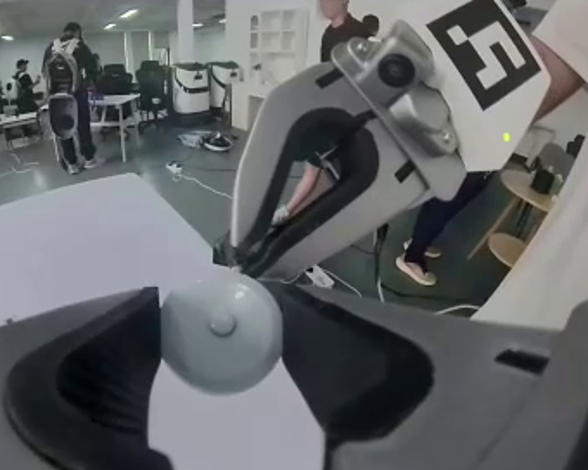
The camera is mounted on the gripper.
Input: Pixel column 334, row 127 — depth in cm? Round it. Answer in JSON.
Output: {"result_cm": 13}
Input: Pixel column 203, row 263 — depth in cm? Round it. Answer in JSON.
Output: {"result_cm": 67}
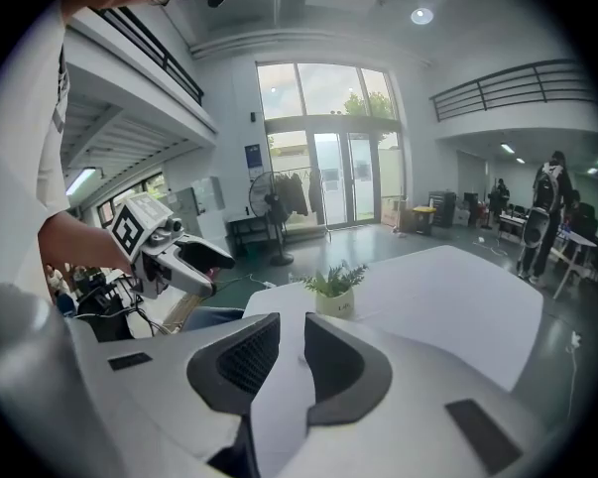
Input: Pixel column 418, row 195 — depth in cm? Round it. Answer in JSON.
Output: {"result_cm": 357}
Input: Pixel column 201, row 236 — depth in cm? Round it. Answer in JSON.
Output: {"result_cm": 258}
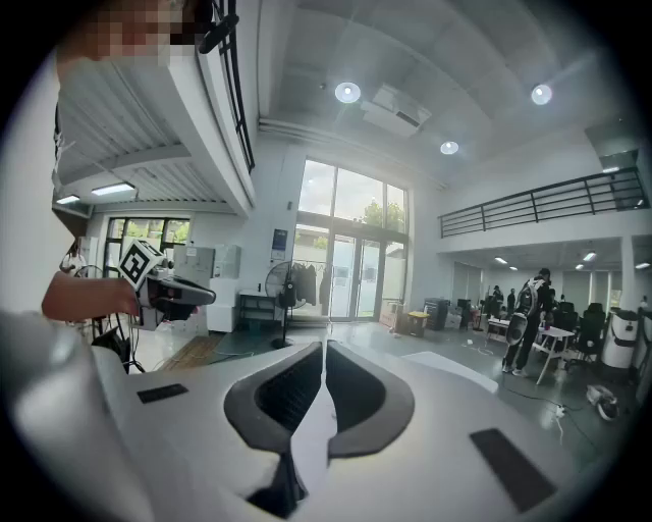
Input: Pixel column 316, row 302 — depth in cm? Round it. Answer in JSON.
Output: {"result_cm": 355}
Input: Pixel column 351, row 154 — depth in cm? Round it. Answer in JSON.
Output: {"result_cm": 401}
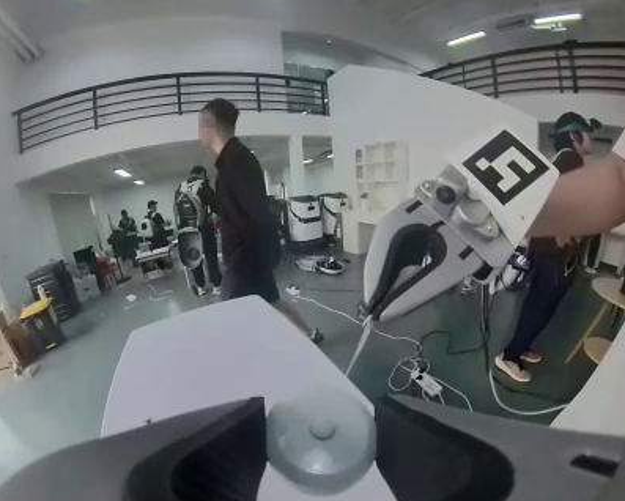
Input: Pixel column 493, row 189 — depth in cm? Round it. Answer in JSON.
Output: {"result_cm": 16}
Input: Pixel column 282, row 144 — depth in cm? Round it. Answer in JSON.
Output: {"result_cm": 547}
